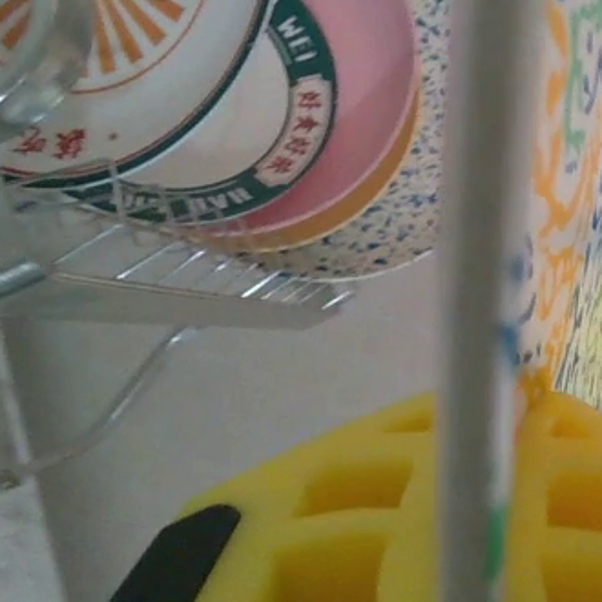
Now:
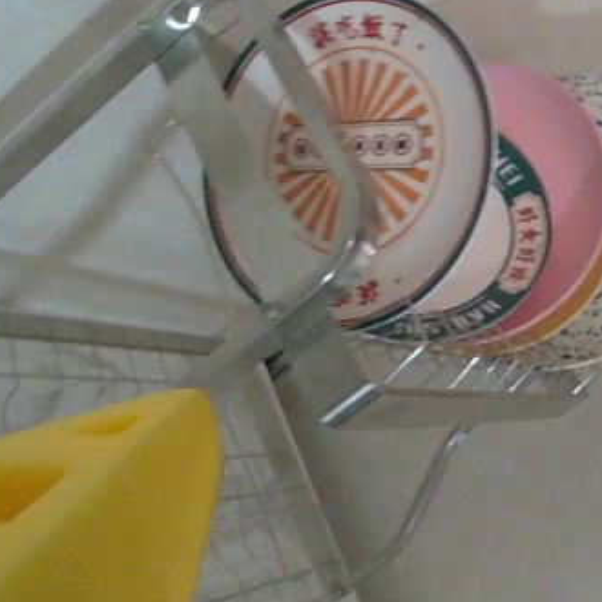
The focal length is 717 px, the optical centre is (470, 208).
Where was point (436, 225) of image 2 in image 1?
[178, 78]
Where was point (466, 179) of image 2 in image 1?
[228, 28]
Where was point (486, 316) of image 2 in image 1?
[230, 206]
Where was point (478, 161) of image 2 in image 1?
[250, 9]
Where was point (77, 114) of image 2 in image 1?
out of view
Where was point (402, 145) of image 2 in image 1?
out of view
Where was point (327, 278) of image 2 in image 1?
out of view
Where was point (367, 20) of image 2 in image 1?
out of view
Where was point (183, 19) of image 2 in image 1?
out of view
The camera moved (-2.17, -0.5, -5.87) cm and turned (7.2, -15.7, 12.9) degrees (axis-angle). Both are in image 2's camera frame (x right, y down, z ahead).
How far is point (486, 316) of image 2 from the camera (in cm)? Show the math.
Match in image 1: (230, 206)
Lens distortion: small
Corrected for the turn = (230, 206) rotated by (-7.2, 15.7, -12.9) degrees = (447, 324)
Shift in x = 447 - 486 = -39 px
Pixels from centre = 447 - 470 = -23 px
Depth = (focal length * move right - pixels from centre * move ahead) / shift = (717 * (-2.17) - (-23) * (-5.87)) / (-39) = (-1555.89 - 135.01) / (-39) = -1690.9 / (-39) = 43.4 cm
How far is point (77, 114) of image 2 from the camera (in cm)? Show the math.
Match in image 1: out of view, so can't triangulate
Estimated depth ~ 40.8 cm
